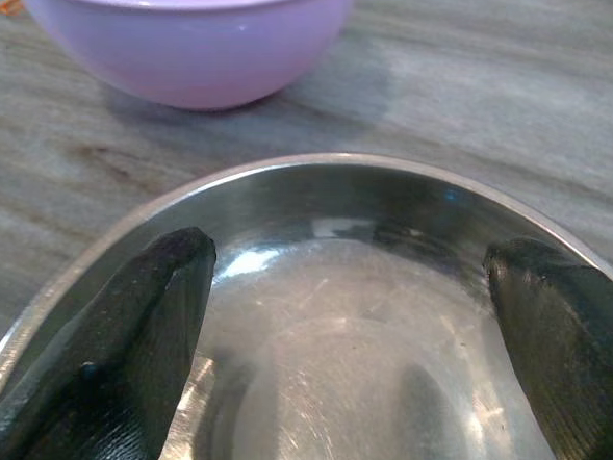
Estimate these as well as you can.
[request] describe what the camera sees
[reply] Two dark gripper fingers are over a shiny round metal dish on a grey streaked surface, with a purple bowl behind it.
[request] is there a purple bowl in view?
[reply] Yes, near the top.
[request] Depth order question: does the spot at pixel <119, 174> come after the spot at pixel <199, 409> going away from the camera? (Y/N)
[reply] Y
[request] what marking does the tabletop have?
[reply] It has grey and brownish wood-grain-like streaks.
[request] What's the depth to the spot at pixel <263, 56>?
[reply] 5.8 inches
